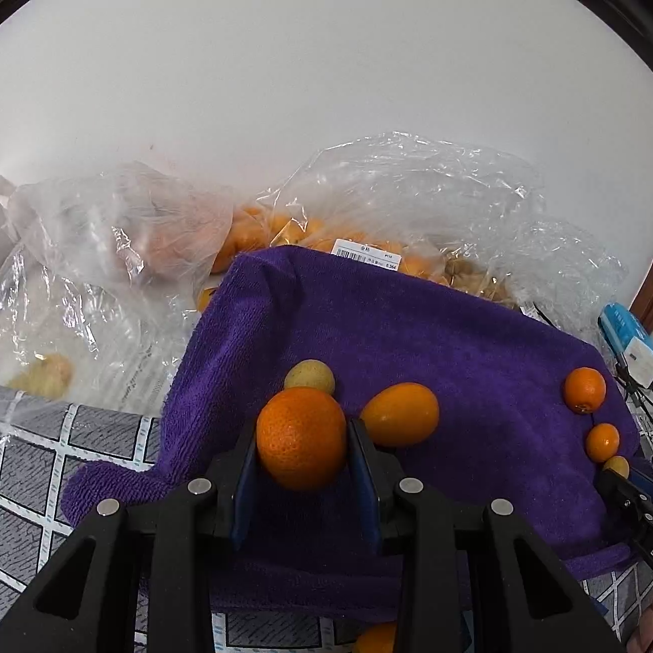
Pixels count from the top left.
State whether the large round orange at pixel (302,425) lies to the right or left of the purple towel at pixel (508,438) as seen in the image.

left

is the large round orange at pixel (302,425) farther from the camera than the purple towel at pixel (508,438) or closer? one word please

closer

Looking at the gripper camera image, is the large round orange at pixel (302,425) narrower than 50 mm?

Yes.

